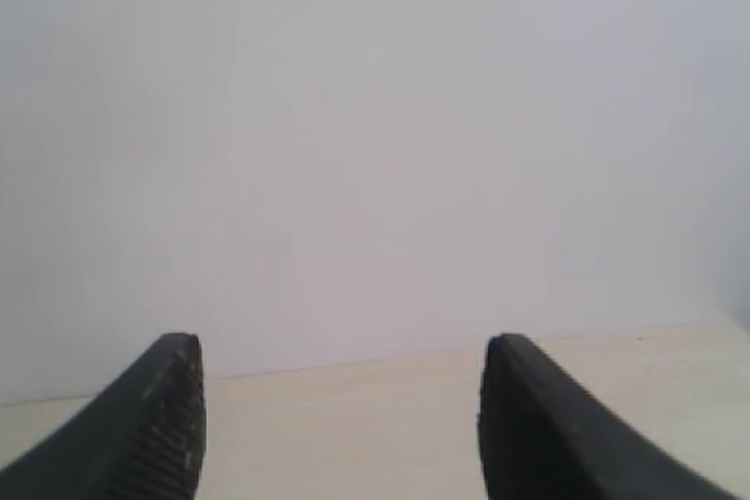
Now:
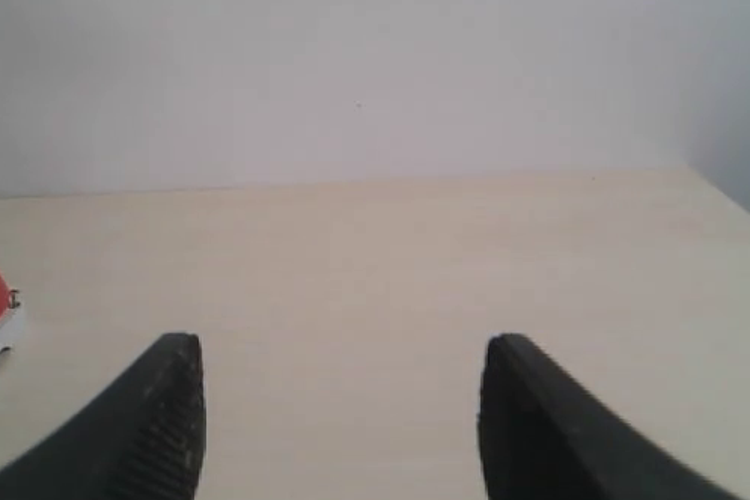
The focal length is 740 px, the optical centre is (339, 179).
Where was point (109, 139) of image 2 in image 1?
[195, 330]
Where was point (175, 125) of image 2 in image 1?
[253, 314]
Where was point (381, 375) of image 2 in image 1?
out of view
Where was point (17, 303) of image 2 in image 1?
out of view
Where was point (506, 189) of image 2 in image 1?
[565, 352]
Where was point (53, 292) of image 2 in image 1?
hidden
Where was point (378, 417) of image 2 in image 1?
out of view
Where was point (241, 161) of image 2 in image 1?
[314, 341]
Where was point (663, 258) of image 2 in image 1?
[721, 430]
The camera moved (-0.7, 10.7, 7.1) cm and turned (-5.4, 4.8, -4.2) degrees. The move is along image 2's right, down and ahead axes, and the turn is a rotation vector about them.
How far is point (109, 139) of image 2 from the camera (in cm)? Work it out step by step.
Same point in image 1: (195, 330)
Lens distortion: small
Without the rotation = (195, 330) rotated by (5.4, -4.8, 4.2) degrees = (124, 248)
Disparity in y = 248 - 139 = 109 px
Pixels from centre = 248 - 179 = 69 px
Depth = (focal length * move down - pixels from centre * move ahead) / disparity = (740 * 10.7 - 69 * 7.1) / 109 = (7918 - 489.9) / 109 = 7428.1 / 109 = 68.1 cm
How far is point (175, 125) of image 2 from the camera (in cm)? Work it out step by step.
Same point in image 1: (253, 314)
Lens distortion: small
Without the rotation = (253, 314) rotated by (5.4, -4.8, 4.2) degrees = (184, 235)
Disparity in y = 235 - 125 = 110 px
Pixels from centre = 235 - 179 = 56 px
Depth = (focal length * move down - pixels from centre * move ahead) / disparity = (740 * 10.7 - 56 * 7.1) / 110 = (7918 - 397.6) / 110 = 7520.4 / 110 = 68.4 cm
